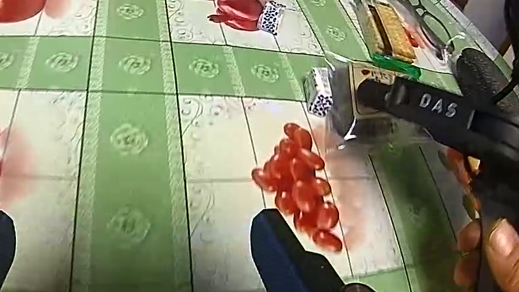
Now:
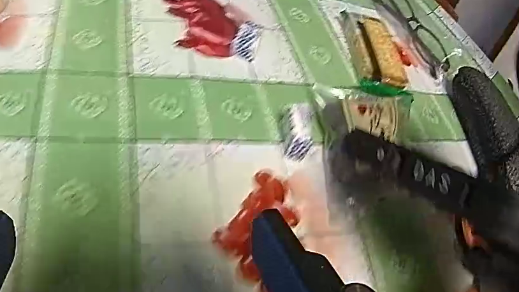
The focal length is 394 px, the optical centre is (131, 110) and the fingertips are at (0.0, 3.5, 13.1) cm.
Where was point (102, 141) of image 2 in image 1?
[150, 94]
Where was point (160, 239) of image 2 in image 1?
[205, 174]
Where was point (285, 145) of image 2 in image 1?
[309, 103]
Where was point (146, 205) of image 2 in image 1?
[191, 146]
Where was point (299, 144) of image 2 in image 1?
[321, 100]
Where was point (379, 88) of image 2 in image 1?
[389, 62]
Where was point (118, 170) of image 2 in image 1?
[165, 117]
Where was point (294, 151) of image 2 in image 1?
[318, 106]
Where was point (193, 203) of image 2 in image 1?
[232, 146]
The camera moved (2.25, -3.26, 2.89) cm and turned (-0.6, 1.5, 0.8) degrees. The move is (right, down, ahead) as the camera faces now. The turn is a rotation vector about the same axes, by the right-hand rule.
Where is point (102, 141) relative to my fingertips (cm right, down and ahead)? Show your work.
Match in image 1: (150, 94)
Lens distortion: small
Corrected for the turn = (150, 94) rotated by (0.6, -1.5, -0.8) degrees = (139, 90)
Shift in y = 90 - 141 = -51 px
Pixels from centre = 90 - 110 = -20 px
Depth = (focal length * move down - pixels from centre * move ahead) / shift = (394 * (-3.26) - (-20) * 2.89) / (-51) = (-1284.44 - (-57.8)) / (-51) = -1226.64 / (-51) = 24.1 cm
Right of the camera = (x - centre x) * depth / focal length = (102 - 131) * 24.1 / 394 = -1.8 cm
Down from the camera = (y - centre y) * depth / focal length = (141 - 110) * 24.1 / 394 = 1.9 cm
Offset = (right, down, depth) - fingertips = (-1.8, 1.9, 24.1) - (0.0, 3.5, 13.1) = (-1.8, -1.6, 11.0) cm
If I closed now, would that point be between the fingertips? no
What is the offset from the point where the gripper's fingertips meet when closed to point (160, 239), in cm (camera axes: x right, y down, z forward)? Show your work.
Match in image 1: (205, 174)
Lens distortion: small
Corrected for the turn = (205, 174) rotated by (0.6, -1.5, -0.8) degrees = (195, 169)
Shift in y = 169 - 239 = -70 px
Pixels from centre = 169 - 110 = 59 px
Depth = (focal length * move down - pixels from centre * move ahead) / shift = (394 * (-3.26) - 59 * 2.89) / (-70) = (-1284.44 - 170.51) / (-70) = -1454.95 / (-70) = 20.8 cm
Right of the camera: about 1.6 cm
Down from the camera: about 7.0 cm
Offset = (right, down, depth) - fingertips = (1.6, 7.0, 20.8) - (0.0, 3.5, 13.1) = (1.6, 3.5, 7.7) cm
If I closed now, would that point be between the fingertips? no
